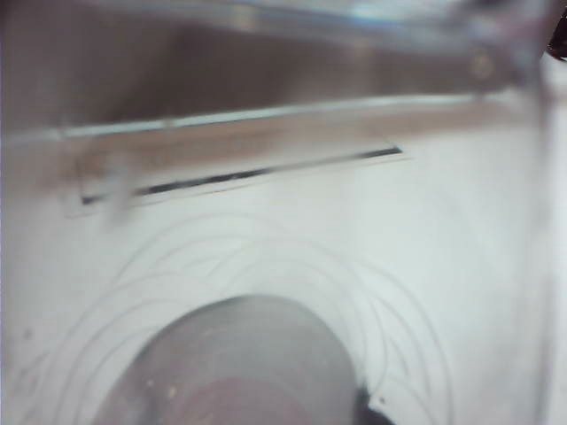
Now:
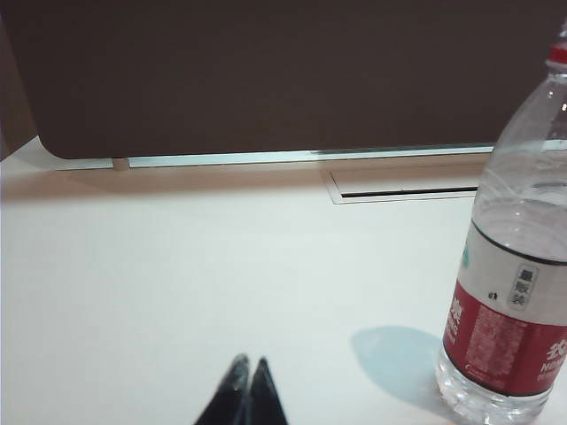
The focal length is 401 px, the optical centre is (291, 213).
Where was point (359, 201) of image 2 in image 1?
[105, 209]
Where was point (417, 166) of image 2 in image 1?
[201, 139]
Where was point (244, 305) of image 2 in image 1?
out of view
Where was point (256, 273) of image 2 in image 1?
out of view
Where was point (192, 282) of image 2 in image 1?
out of view
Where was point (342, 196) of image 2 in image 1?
[83, 201]
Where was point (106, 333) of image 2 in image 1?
out of view
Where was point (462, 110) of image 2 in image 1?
[248, 62]
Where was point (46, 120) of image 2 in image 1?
out of view
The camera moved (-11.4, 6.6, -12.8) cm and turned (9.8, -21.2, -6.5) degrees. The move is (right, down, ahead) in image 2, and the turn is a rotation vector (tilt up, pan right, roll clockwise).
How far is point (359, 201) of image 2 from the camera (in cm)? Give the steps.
Match in image 1: (105, 209)
Lens distortion: small
Without the rotation = (105, 209) rotated by (-9.8, 21.2, 6.5) degrees = (262, 265)
Disparity in x = 262 - 359 = -97 px
Pixels from centre = 262 - 291 = -29 px
Depth = (focal length * move right - pixels from centre * move ahead) / disparity = (401 * (-11.4) - (-29) * (-12.8)) / (-97) = (-4571.4 - 371.2) / (-97) = -4942.6 / (-97) = 51.0 cm
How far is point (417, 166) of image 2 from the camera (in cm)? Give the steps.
Match in image 1: (201, 139)
Lens distortion: small
Without the rotation = (201, 139) rotated by (-9.8, 21.2, 6.5) degrees = (356, 208)
Disparity in x = 356 - 417 = -61 px
Pixels from centre = 356 - 291 = 65 px
Depth = (focal length * move right - pixels from centre * move ahead) / disparity = (401 * (-11.4) - 65 * (-12.8)) / (-61) = (-4571.4 - (-832)) / (-61) = -3739.4 / (-61) = 61.3 cm
